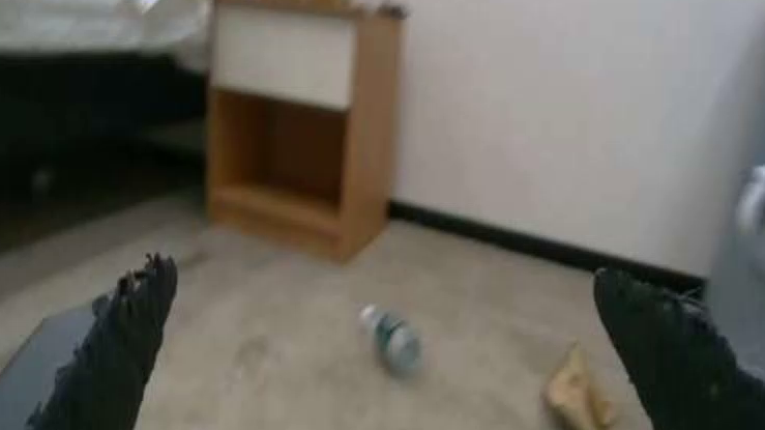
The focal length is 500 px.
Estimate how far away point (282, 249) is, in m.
1.25
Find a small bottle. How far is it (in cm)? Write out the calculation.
Position in the image: (398, 345)
Edge pixels: (376, 346), (410, 328)
Size in pixels = √((410 - 376)² + (346 - 328)²) = 38 px
True size ≈ 6.3 cm
Depth = focal length · true size / size in pixels = 500 · 6.3 / 38 = 82.9 cm
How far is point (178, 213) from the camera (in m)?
1.36
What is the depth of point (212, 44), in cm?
120.7
